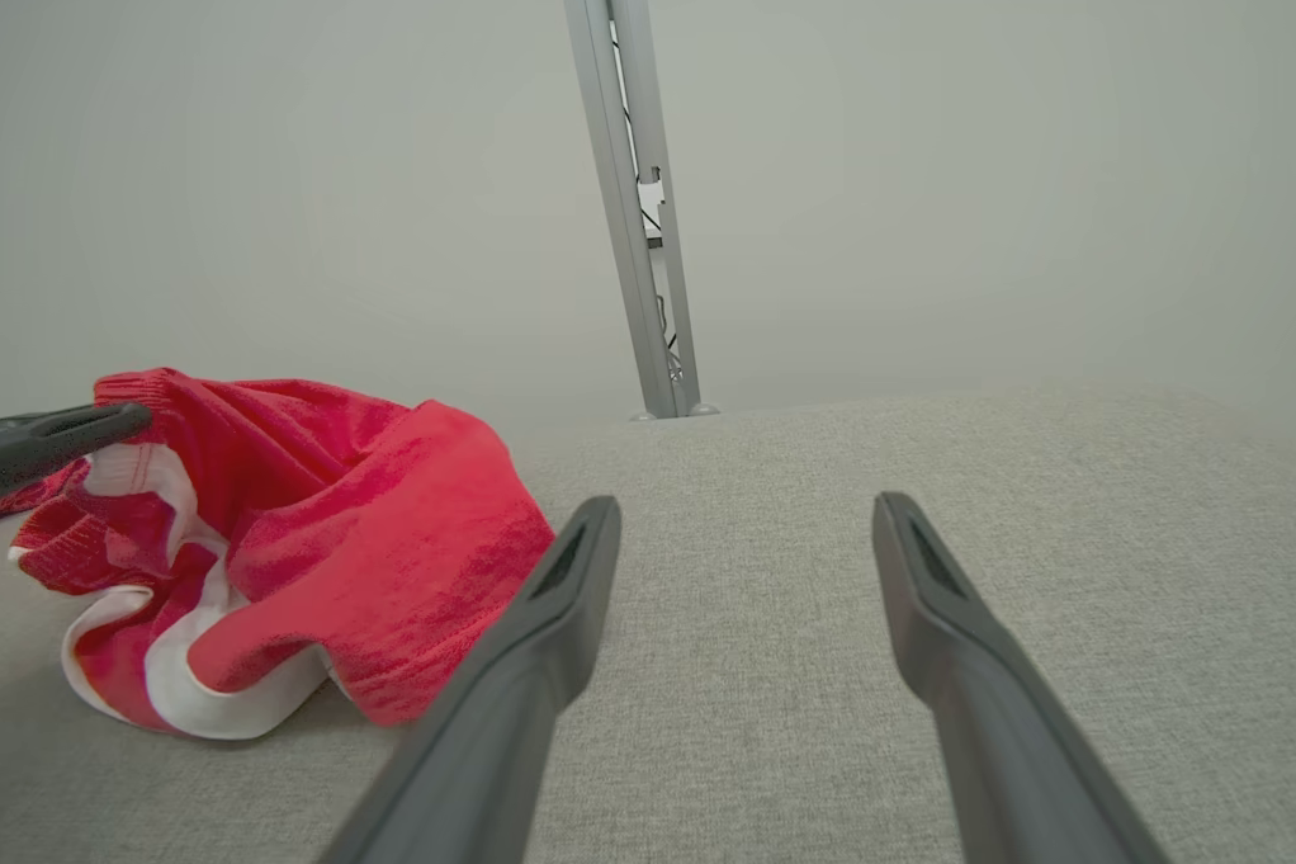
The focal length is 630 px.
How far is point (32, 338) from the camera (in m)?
0.677
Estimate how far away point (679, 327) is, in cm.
70.9
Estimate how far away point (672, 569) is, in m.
0.278
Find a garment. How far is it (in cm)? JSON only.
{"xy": [307, 536], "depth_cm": 22.5}
